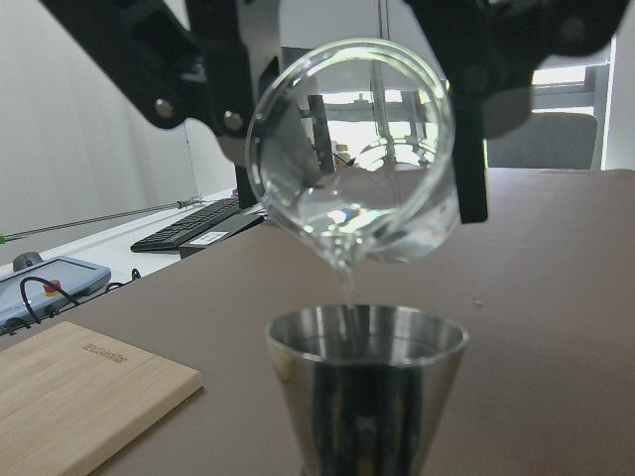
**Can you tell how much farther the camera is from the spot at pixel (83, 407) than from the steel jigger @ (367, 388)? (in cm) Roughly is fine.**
31 centimeters

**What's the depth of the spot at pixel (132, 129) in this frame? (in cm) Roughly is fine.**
248 centimeters

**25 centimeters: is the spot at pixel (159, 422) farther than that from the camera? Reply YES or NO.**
YES

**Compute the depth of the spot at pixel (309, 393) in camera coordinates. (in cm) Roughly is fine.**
9 centimeters

